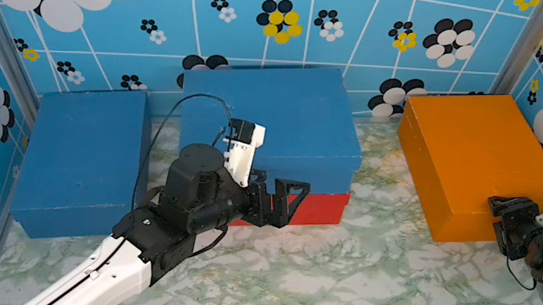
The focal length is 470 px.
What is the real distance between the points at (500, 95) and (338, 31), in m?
0.45
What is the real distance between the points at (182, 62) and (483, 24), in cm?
69.6
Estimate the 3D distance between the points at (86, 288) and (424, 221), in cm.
79.6
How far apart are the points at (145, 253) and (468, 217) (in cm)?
68.2
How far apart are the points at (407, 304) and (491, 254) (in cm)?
23.1
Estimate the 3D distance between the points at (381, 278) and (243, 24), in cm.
62.5
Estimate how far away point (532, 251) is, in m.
0.71
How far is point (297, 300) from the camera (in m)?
0.92
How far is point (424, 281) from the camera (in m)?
0.94
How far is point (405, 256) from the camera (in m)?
0.98
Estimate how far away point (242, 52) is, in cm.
112.1
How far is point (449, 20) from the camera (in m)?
1.04
